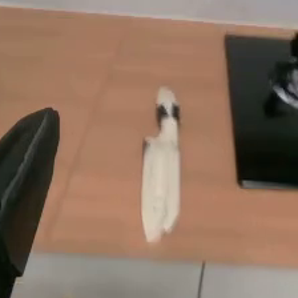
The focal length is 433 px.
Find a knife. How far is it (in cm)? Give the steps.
Location: (161, 161)
Endpoints: (143, 165), (180, 165)
Size in pixels = 180 - 143 = 37 px
Physical size: about 4.4 cm
Depth = focal length * physical size / size in pixels = 433 * 4.4 / 37 = 51.5 cm
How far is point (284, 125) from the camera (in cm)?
61.8
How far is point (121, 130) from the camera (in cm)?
57.7
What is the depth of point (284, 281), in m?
0.466
